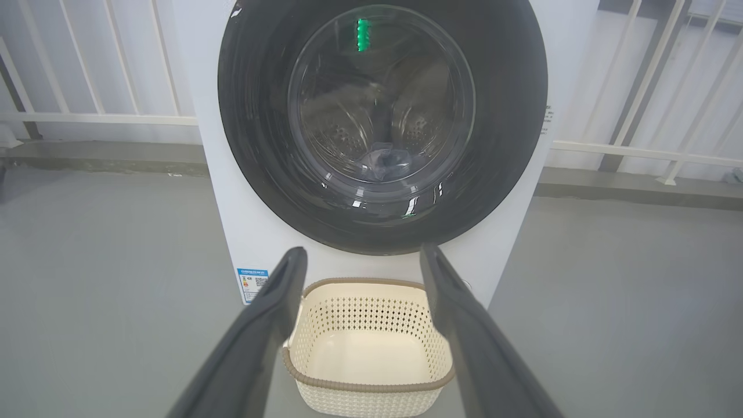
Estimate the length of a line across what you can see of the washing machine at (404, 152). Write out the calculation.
Actual size ≈ 55.5 cm
Edges: (205, 152), (546, 152)
Size in the image = 546 - 205 = 341 px
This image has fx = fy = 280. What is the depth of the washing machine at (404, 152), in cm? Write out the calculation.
Depth = focal length * actual size / size in the image = 280 * 55.5 / 341 = 45.6 cm
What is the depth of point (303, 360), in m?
0.500
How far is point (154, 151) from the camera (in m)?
1.209
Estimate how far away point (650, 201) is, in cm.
126.7
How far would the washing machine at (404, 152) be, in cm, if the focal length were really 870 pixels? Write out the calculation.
Depth = focal length * actual size / size in the image = 870 * 55.5 / 341 = 141.6 cm
